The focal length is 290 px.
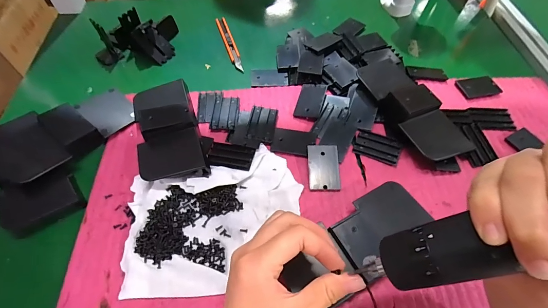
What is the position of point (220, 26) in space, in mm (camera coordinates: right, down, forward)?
(-93, -220, 504)

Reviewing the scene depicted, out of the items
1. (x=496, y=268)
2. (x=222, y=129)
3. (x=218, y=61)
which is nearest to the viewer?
(x=496, y=268)

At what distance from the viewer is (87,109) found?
0.373 meters

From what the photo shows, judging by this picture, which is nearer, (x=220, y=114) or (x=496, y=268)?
(x=496, y=268)

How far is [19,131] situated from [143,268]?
0.753 ft

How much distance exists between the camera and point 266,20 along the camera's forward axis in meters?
0.529

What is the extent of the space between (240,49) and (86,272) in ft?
1.212

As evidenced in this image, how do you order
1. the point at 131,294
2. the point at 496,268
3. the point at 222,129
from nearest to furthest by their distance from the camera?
1. the point at 496,268
2. the point at 131,294
3. the point at 222,129

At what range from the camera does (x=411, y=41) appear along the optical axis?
498mm

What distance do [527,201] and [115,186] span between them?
0.360 m

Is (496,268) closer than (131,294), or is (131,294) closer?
(496,268)

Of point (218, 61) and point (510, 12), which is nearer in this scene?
point (218, 61)

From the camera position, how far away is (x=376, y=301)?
0.909 ft

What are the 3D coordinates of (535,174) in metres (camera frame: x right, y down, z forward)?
(0.115, 0.009, 0.128)

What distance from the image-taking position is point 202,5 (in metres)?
0.552

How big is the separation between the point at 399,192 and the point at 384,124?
108mm

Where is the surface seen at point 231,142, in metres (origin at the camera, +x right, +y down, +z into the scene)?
(-0.053, -0.015, 0.366)

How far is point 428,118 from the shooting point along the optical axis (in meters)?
0.358

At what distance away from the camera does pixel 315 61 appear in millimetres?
433

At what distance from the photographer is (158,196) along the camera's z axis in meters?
0.328

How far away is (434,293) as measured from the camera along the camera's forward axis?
280 millimetres

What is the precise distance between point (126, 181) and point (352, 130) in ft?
0.928

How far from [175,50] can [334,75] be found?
0.866 ft
